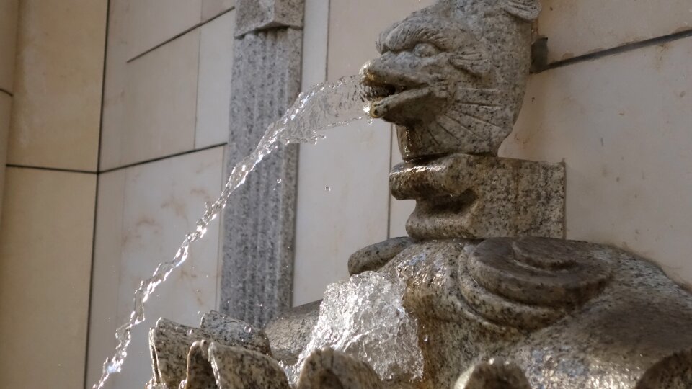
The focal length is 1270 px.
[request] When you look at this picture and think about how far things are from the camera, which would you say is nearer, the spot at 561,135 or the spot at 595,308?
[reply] the spot at 595,308
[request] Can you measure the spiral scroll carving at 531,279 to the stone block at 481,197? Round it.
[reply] 0.3 meters
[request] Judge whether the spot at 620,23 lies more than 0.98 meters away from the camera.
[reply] yes
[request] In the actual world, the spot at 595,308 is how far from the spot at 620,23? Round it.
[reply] 0.6 meters
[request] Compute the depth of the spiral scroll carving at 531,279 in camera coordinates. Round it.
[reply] 2.0 meters
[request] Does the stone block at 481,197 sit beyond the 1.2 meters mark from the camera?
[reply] yes
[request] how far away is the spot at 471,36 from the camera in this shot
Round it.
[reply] 2.3 meters
